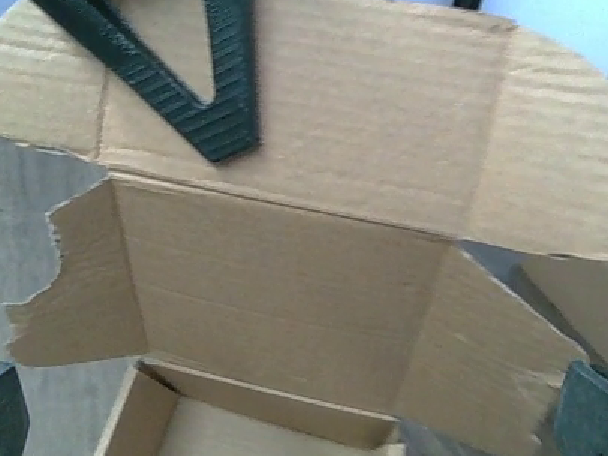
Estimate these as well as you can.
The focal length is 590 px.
Which way the cardboard lid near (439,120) moves to reach the paper box near (292,291), left or right in the image: left.
Vertical direction in the photo, the cardboard lid to the paper box near (292,291): down.
